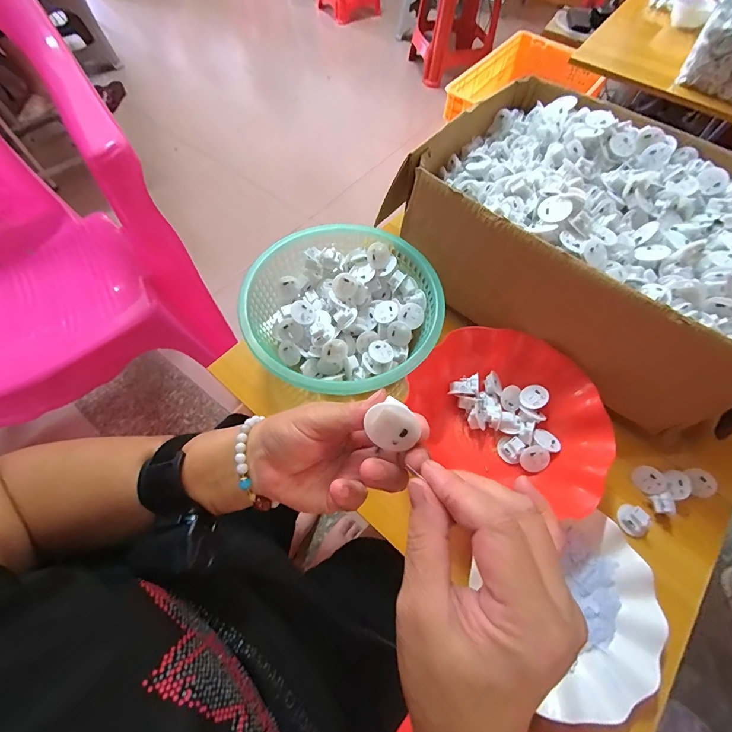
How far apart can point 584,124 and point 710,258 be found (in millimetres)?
231

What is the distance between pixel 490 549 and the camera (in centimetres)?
15.1

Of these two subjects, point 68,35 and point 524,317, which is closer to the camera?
point 524,317

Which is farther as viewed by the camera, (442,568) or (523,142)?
(523,142)

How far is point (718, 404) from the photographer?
37.1 centimetres

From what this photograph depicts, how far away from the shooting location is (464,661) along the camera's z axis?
144mm

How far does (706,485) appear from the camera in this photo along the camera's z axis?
414 millimetres

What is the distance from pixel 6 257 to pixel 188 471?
2.818ft

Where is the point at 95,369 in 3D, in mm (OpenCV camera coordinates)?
(-458, 6, 613)

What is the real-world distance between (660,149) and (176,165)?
4.859 feet

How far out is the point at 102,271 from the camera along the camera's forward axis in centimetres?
70.9

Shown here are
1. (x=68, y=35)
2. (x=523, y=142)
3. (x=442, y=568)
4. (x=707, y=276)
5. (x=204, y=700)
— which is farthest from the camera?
(x=68, y=35)

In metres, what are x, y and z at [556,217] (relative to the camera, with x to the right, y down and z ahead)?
(0.206, -0.160, 0.389)

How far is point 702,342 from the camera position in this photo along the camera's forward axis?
0.339 m

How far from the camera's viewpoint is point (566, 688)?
0.332 metres

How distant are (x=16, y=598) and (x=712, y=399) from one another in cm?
56.5

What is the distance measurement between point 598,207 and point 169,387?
104.8 centimetres

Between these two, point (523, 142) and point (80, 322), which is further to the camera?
point (80, 322)

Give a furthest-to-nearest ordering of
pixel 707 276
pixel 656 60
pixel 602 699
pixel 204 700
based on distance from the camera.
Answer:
pixel 656 60 → pixel 707 276 → pixel 602 699 → pixel 204 700

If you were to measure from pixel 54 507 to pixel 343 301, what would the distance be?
1.126 feet

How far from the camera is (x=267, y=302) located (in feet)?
1.577

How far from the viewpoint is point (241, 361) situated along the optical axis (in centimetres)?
50.3

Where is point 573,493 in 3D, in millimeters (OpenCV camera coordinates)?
(220, 135, 382)
